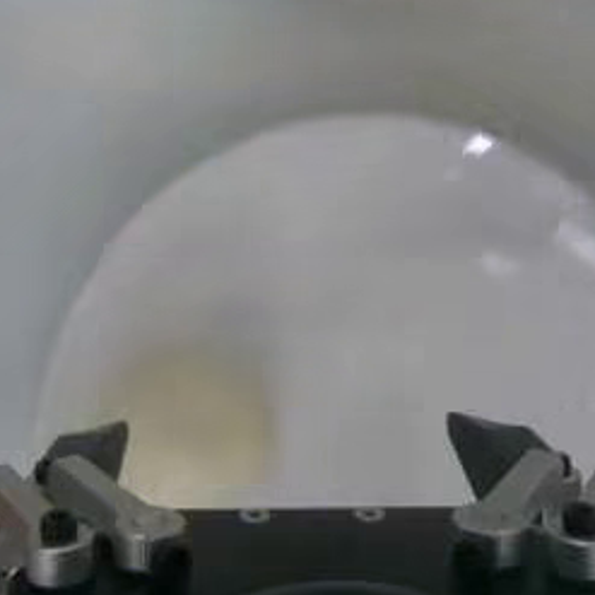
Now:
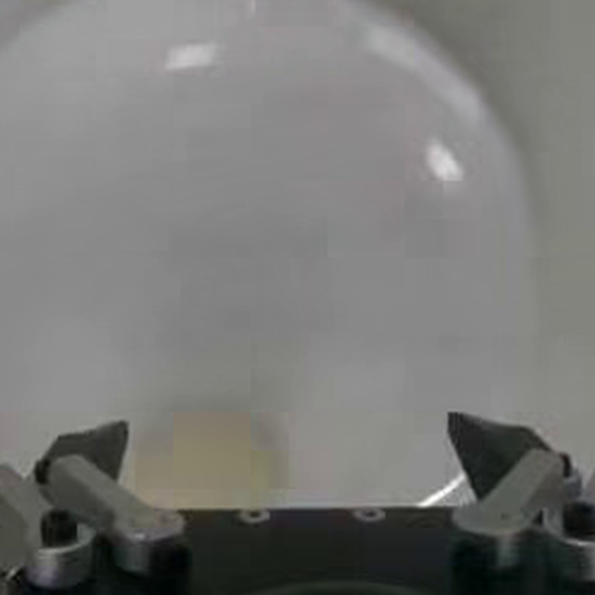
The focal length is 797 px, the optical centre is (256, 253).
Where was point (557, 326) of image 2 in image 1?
out of view
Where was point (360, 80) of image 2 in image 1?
[504, 223]
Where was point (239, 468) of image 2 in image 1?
out of view
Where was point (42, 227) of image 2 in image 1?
[183, 378]
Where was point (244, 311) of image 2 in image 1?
[383, 458]
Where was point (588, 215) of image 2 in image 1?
out of view
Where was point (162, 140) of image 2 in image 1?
[302, 288]
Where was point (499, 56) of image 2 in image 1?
out of view
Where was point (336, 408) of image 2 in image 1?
hidden
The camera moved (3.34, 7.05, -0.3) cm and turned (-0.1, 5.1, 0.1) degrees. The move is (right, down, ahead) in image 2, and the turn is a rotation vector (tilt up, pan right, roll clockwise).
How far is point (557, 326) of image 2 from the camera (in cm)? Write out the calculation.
Match in image 1: out of view, so can't triangulate
Depth by eye: about 42.2 cm
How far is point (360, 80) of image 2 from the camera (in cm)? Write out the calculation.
Match in image 1: (504, 223)
Lens distortion: small
With the camera's turn undone = (504, 223) rotated by (0.1, -5.1, -0.1) degrees = (428, 222)
Shift in y = 222 - 80 = 142 px
Pixels from centre = 222 - 253 = -31 px
Depth = (focal length * move down - pixels from centre * move ahead) / shift = (797 * 7.05 - (-31) * (-0.3)) / 142 = (5618.85 - 9.3) / 142 = 5609.55 / 142 = 39.5 cm
